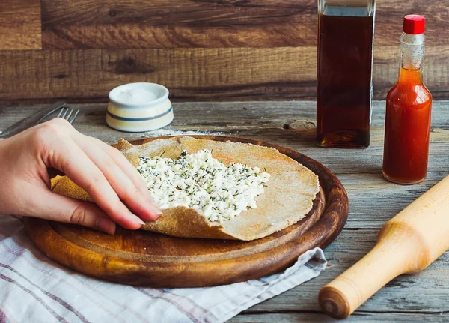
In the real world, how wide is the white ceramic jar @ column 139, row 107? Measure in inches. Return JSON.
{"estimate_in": 2.6}

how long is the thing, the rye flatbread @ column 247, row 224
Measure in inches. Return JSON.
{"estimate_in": 8.3}

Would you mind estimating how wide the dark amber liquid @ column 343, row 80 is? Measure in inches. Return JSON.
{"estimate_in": 2.0}

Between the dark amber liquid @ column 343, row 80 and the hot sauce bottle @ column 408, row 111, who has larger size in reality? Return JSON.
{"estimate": "hot sauce bottle"}

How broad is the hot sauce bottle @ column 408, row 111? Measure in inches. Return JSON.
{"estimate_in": 1.5}

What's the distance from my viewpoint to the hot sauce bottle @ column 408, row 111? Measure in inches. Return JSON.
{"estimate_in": 33.7}

